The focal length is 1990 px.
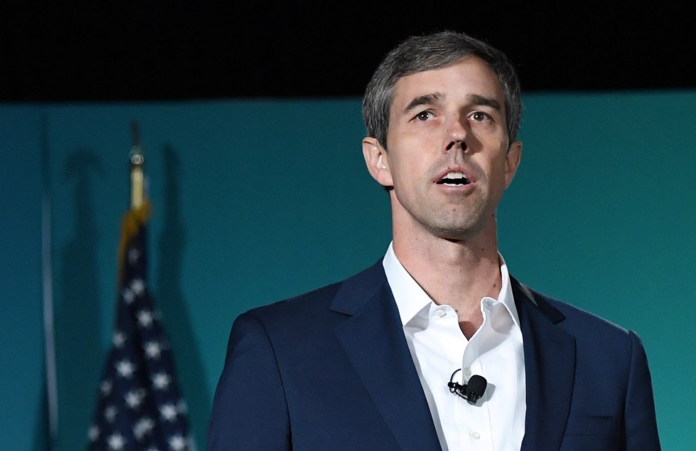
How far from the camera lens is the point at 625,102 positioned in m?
7.44

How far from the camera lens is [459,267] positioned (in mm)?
3842

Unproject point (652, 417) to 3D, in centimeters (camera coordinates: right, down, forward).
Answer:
(59, 38, 389)

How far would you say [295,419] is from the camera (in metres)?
3.52

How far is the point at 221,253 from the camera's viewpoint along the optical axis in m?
7.20

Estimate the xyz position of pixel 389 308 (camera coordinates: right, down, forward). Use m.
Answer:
(0.08, 0.16, 3.79)

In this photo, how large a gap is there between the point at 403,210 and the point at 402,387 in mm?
491

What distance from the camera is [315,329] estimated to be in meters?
3.76

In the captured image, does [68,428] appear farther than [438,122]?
Yes

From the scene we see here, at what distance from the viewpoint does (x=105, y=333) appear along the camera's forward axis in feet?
23.4

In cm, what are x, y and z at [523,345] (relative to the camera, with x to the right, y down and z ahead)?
(34, 23, 385)

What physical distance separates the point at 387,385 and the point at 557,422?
1.07ft

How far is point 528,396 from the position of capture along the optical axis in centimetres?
362

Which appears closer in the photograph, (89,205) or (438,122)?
(438,122)

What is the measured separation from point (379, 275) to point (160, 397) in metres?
3.08

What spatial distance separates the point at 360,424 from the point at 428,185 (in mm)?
497

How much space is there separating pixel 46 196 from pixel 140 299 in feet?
1.77

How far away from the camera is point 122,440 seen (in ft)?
22.3

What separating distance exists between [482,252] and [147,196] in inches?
133

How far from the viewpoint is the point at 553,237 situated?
24.1 ft

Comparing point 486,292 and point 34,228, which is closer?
point 486,292
